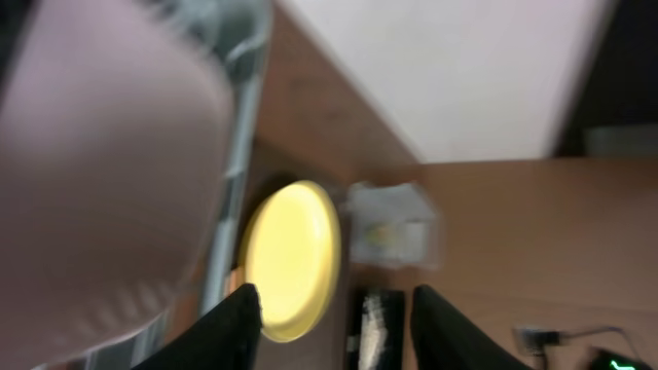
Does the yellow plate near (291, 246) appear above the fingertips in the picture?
Yes.
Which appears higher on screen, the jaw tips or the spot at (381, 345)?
In the 2D image, the jaw tips appear higher than the spot at (381, 345).
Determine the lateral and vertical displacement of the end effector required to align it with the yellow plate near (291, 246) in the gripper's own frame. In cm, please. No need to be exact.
The gripper should go 5 centimeters left and 19 centimeters down.
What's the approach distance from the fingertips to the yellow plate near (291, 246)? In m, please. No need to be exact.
0.29 meters forward.
